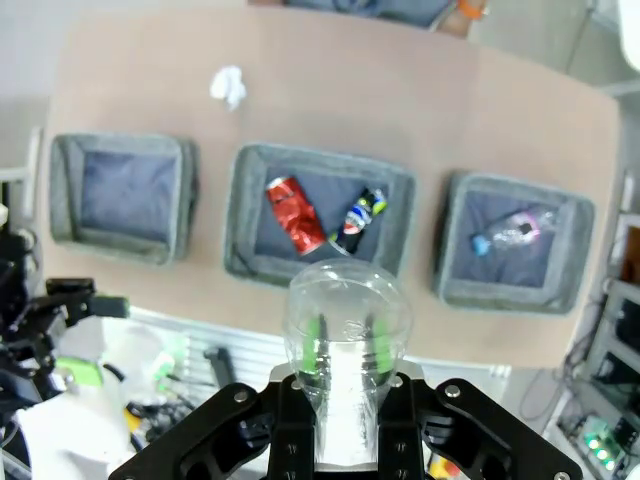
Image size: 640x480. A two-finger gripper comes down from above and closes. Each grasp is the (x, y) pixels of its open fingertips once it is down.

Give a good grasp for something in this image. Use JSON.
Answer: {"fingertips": [[343, 208], [370, 228]]}

